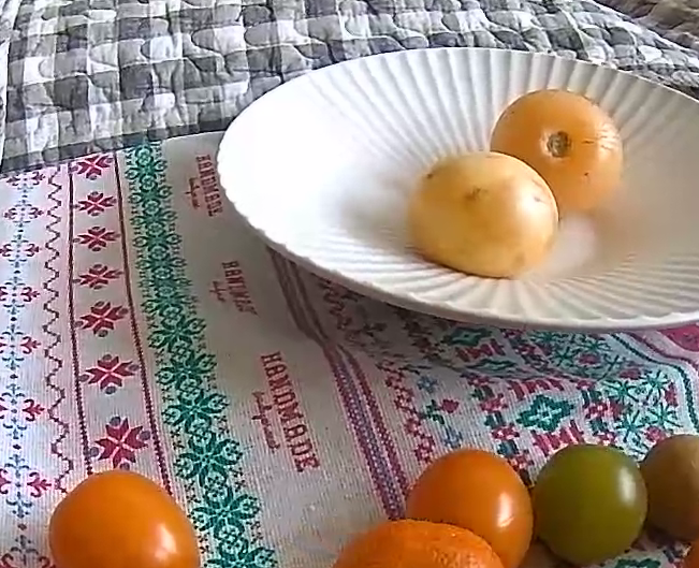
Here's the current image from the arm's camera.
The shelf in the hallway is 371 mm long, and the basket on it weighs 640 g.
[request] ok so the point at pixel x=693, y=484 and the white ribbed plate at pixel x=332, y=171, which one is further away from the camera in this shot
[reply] The white ribbed plate
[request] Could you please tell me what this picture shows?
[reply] It shows a white ribbed plate holding two round yellow and orange items, with more round produce in front of it on a patterned cloth.
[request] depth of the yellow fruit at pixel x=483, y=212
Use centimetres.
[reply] ~25.5cm
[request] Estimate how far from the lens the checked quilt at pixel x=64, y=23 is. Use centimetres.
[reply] ~37.6cm
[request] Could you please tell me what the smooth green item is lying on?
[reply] The patterned cloth.
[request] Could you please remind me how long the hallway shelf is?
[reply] The hallway shelf is 371 mm long.
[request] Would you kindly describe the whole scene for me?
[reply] A white ribbed plate with a pale yellow item and an orange item on it rests on a cloth with red, green and blue patterns. Several round orange items, a green one and a brownish one are along the bottom of the view. A grey and white checked quilt lies behind the cloth.
